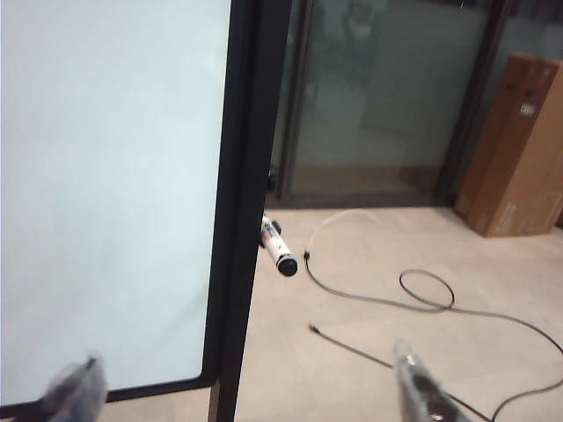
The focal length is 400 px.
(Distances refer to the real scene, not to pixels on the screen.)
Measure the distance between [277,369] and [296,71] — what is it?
4.385 ft

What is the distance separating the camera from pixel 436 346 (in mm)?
1449

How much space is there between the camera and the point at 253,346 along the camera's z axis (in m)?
1.32

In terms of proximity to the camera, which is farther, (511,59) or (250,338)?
(511,59)

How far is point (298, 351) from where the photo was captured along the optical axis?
1.33m

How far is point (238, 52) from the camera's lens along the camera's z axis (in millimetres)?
266

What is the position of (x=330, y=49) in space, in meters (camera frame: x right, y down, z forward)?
(0.211, -0.772, 1.933)

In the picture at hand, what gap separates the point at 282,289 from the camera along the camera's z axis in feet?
5.33

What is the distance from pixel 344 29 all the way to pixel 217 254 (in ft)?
6.04

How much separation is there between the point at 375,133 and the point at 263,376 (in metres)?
1.50

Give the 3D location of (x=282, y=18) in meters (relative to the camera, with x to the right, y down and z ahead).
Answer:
(-0.002, -0.120, 0.252)

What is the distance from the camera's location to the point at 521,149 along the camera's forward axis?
82.93 inches

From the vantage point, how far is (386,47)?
201.9cm

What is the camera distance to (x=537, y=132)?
6.758 ft

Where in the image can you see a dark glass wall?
(378, 88)

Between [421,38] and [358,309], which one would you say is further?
[421,38]

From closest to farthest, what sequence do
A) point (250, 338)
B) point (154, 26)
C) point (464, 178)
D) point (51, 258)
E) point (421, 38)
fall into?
point (154, 26) < point (51, 258) < point (250, 338) < point (421, 38) < point (464, 178)

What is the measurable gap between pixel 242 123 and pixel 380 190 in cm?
226.0
